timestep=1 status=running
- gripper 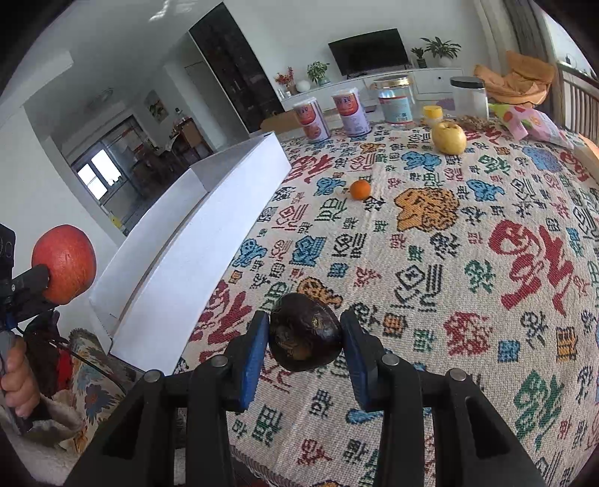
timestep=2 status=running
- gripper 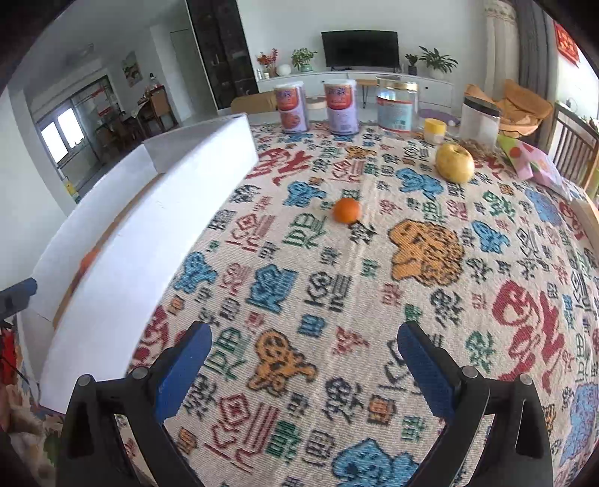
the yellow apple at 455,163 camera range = 26cm.
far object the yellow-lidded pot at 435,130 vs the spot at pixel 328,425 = The yellow-lidded pot at 435,130.
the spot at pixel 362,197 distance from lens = 28cm.
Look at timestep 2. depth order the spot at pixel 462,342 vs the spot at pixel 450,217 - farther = The spot at pixel 450,217.
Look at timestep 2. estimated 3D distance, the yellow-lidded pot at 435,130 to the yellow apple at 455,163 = 14cm.
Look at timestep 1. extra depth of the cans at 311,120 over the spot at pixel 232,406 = 44cm.
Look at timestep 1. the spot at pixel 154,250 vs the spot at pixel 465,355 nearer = The spot at pixel 465,355.
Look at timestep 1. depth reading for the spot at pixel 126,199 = 391cm.
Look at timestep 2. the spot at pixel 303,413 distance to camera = 14cm.
